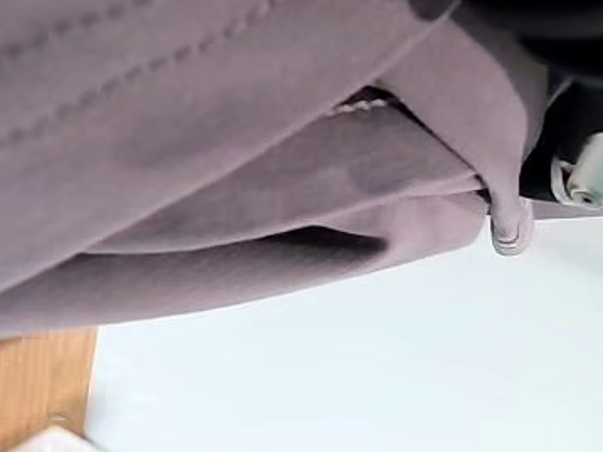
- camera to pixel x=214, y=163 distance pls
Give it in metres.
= 0.073
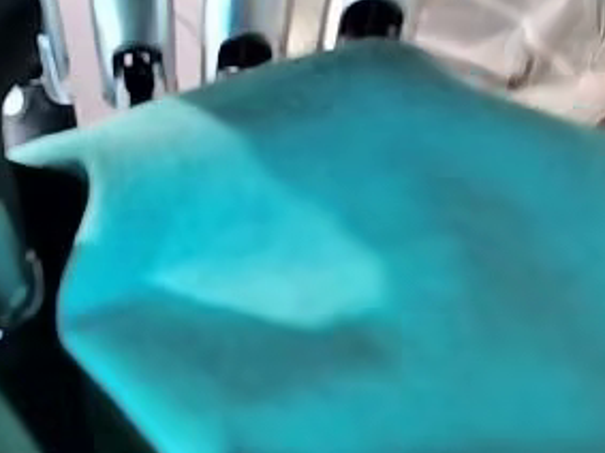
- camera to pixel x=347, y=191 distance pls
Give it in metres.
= 0.109
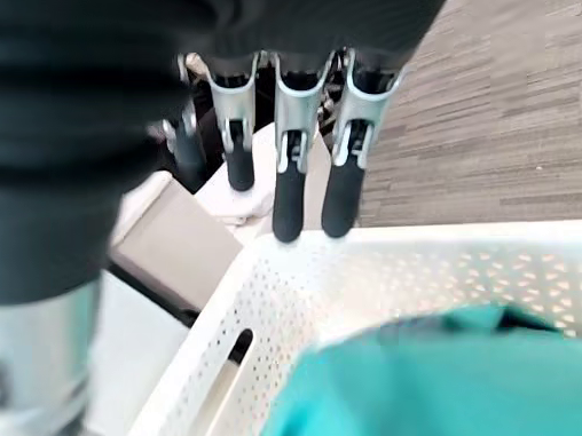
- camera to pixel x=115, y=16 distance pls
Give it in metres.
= 0.047
